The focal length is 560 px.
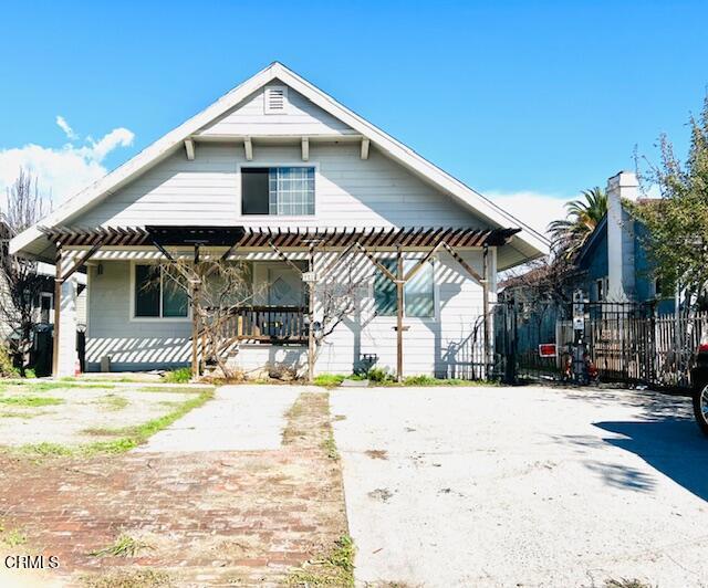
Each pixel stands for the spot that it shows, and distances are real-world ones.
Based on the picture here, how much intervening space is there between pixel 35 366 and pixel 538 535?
49.5 ft

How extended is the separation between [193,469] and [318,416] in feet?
10.6

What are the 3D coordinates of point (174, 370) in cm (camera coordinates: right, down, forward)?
(-450, 193, 1394)

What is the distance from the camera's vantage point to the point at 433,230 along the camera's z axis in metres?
13.3

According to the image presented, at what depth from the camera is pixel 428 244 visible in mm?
13102

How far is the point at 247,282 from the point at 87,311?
4271mm

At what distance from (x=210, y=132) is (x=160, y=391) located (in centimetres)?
667

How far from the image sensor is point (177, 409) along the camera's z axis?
872 cm

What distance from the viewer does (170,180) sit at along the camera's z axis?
46.8 feet

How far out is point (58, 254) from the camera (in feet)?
42.9

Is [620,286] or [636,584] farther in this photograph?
[620,286]

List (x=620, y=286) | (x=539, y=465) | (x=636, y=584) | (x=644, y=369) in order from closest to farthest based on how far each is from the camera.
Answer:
(x=636, y=584), (x=539, y=465), (x=644, y=369), (x=620, y=286)

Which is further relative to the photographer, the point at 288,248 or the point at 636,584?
the point at 288,248

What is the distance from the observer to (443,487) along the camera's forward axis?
15.6 feet

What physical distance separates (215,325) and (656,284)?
508 inches

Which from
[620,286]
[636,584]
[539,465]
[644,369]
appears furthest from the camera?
[620,286]

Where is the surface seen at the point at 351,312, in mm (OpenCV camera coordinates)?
(-68, 450, 13703)

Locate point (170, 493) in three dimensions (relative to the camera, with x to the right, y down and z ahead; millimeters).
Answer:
(-1485, 1619, 4512)

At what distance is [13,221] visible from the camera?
63.2 ft

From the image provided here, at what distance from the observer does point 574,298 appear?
42.5 ft

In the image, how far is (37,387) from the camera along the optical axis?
442 inches

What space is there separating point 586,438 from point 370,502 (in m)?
3.50
